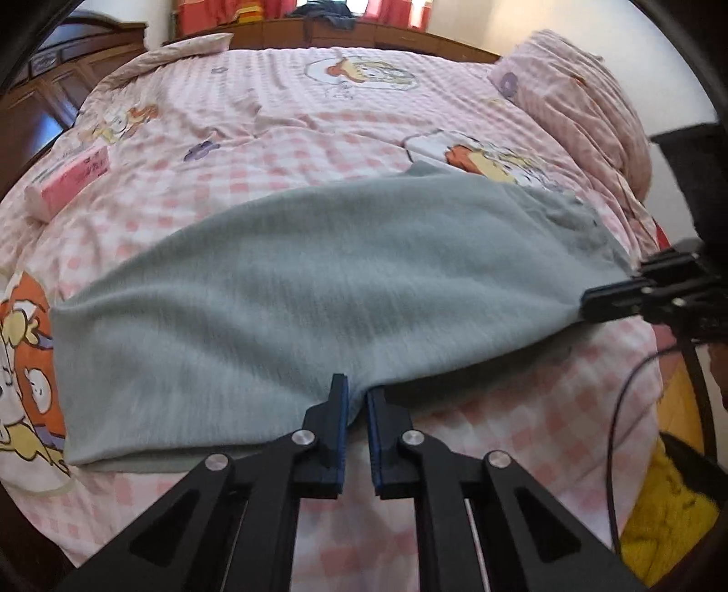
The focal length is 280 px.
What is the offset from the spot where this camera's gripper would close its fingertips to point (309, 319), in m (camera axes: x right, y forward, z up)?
(-0.023, 0.019, 0.030)

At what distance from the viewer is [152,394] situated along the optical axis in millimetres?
118

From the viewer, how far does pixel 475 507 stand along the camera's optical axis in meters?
0.059

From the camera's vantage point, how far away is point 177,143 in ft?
0.962

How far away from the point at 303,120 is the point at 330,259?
0.305 meters

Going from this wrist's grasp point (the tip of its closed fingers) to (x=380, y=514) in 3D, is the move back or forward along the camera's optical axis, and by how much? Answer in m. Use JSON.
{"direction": "back", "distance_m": 0.025}

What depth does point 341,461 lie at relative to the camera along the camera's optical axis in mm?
73

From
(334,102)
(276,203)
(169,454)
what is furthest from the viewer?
(334,102)

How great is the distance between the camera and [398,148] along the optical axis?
30.8 centimetres

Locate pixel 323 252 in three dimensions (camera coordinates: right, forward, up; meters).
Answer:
(-0.019, 0.176, 0.037)

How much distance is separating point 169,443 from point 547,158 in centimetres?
71.7

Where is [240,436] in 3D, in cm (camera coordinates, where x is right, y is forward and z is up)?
(-5.3, 11.4, -5.9)

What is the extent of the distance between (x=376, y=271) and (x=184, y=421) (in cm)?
13.8

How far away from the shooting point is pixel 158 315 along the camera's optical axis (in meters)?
0.143

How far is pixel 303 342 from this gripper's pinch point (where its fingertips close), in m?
0.033

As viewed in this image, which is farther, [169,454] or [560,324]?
[560,324]

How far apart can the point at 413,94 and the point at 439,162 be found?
1.460 ft

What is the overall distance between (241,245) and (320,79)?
2.161 ft

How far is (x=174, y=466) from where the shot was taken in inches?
4.03

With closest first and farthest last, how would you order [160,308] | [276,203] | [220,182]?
[160,308] < [276,203] < [220,182]

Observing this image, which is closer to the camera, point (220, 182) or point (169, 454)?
point (169, 454)

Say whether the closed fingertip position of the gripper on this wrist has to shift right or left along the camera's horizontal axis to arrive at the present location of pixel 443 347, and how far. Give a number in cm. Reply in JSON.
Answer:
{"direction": "right", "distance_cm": 4.6}

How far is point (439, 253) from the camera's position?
177 millimetres

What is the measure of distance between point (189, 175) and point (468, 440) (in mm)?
349

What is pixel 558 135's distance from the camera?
430 millimetres

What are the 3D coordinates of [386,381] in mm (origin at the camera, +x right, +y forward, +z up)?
(15, 123, -32)

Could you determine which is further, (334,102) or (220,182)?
(334,102)
